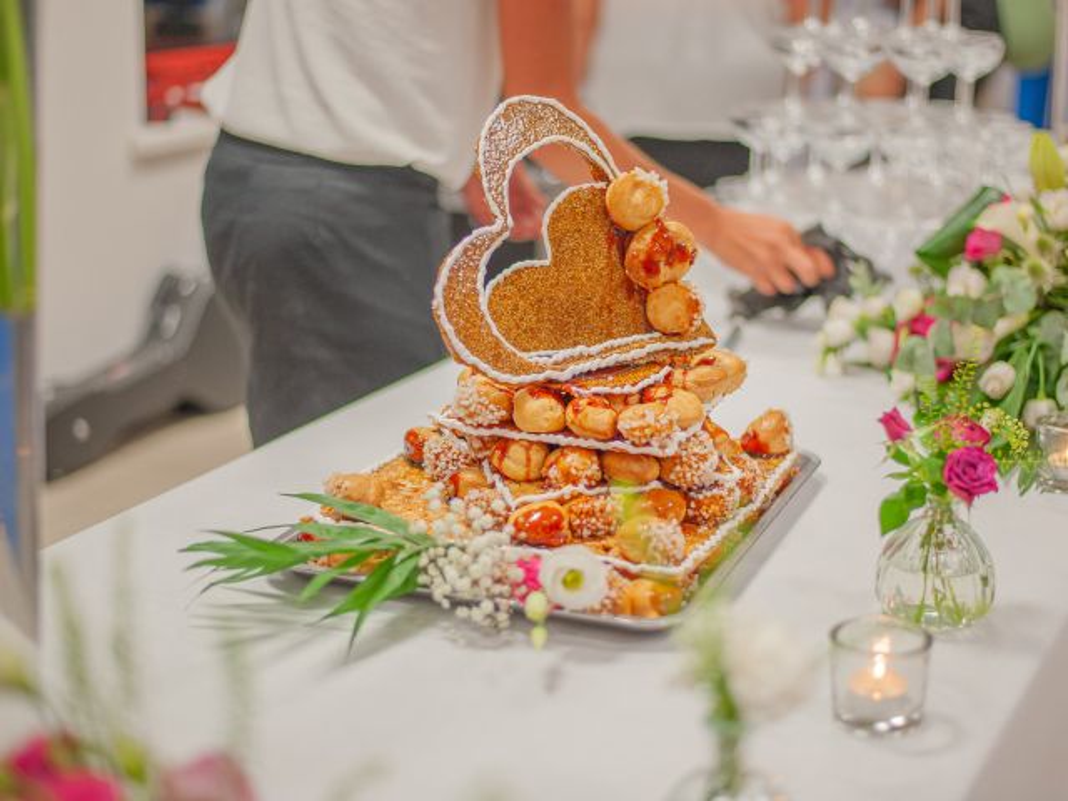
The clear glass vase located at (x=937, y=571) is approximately 0.1 metres in width.
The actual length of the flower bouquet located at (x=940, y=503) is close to 0.2 metres.
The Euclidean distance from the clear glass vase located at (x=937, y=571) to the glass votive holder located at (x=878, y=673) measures 0.2 metres.
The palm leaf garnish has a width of 0.1 metres.
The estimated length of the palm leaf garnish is 0.2 metres.
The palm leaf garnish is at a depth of 1.9 metres.
